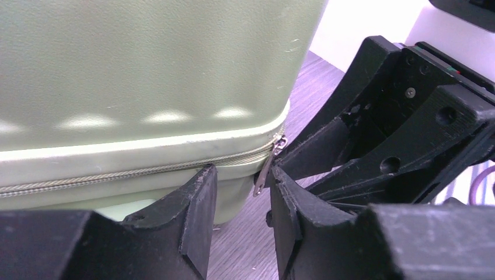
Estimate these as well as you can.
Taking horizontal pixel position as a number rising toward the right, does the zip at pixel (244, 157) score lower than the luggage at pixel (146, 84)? no
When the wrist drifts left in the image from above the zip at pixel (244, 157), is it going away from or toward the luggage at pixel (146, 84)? toward
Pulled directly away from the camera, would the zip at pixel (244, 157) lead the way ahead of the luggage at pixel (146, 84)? yes
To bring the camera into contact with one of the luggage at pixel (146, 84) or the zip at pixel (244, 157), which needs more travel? the zip
